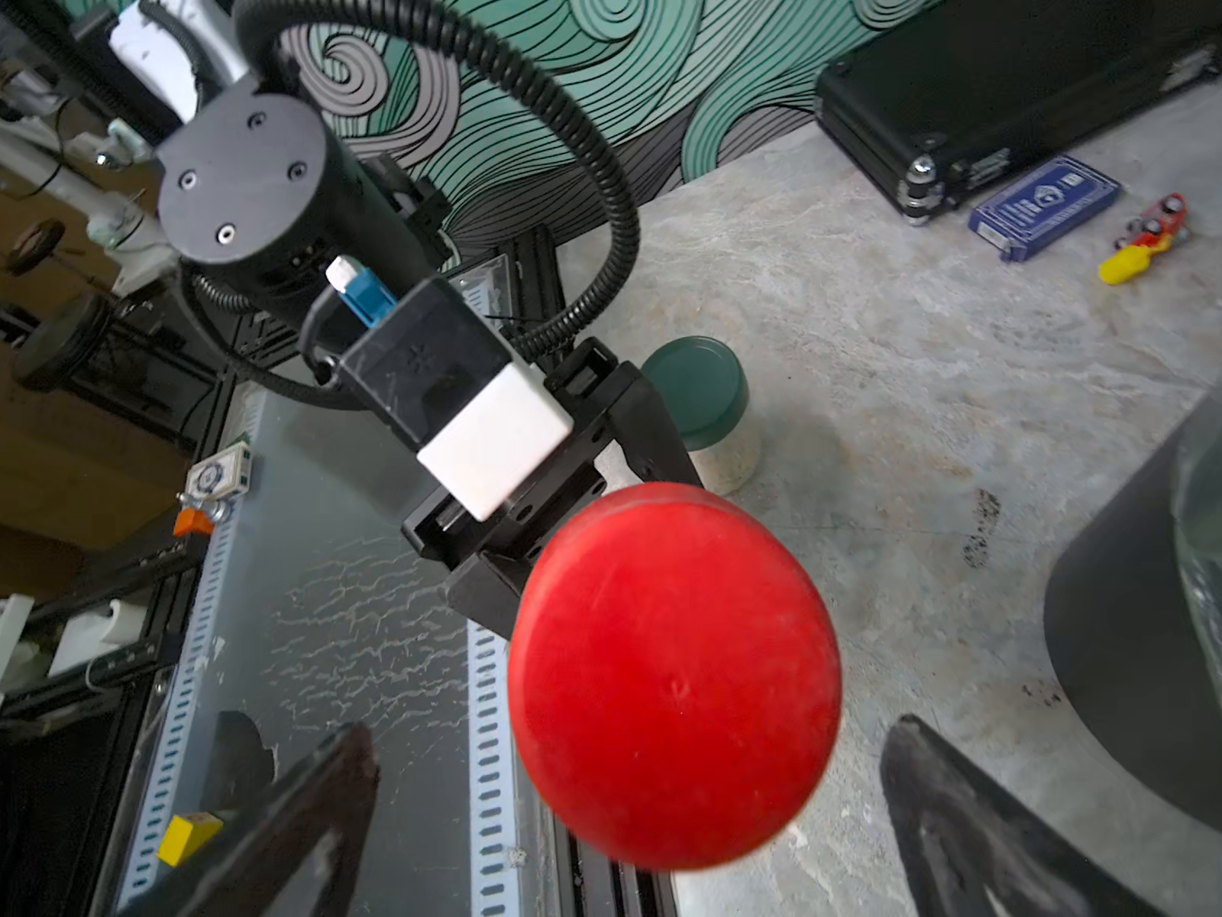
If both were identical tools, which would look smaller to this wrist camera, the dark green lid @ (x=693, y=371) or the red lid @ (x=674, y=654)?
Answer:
the dark green lid
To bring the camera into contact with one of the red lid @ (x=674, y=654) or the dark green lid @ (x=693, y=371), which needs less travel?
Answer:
the red lid
